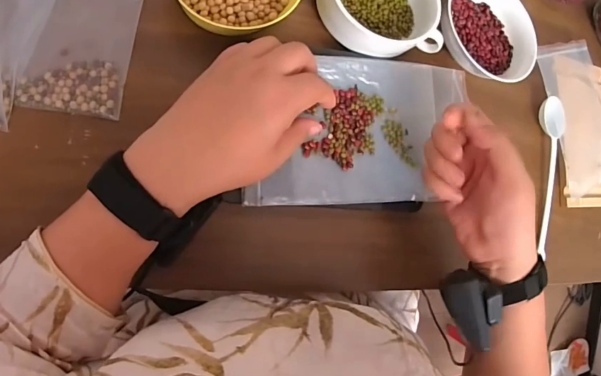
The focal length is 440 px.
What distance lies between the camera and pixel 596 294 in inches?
54.01

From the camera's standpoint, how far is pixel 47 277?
264 millimetres

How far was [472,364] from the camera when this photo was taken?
0.351 m

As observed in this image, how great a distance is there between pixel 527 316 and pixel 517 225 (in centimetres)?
8.6

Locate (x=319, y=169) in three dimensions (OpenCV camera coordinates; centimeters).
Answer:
(1.7, -1.6, 37.6)

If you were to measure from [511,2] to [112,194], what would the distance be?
0.440 meters

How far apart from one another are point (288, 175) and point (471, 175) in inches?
6.20

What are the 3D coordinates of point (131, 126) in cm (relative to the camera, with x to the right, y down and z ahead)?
(-14.5, -5.5, 35.6)

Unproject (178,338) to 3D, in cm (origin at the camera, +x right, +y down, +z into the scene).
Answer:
(-8.0, 9.9, 26.7)

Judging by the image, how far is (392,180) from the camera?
396mm

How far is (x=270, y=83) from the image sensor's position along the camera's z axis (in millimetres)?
298

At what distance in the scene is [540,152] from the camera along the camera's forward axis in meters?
0.475

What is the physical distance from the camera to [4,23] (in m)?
0.269

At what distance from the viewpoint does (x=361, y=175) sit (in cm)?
38.8

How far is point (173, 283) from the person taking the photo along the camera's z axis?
1.276 feet

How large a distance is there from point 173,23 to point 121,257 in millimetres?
221
